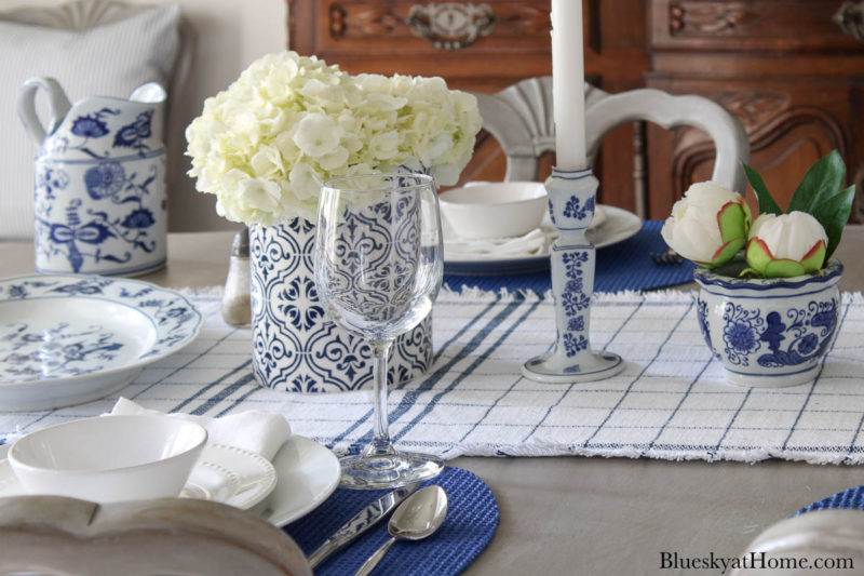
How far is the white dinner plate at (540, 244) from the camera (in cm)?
222.0
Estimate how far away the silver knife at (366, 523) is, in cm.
158.9
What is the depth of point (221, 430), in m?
1.673
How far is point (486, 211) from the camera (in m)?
2.225
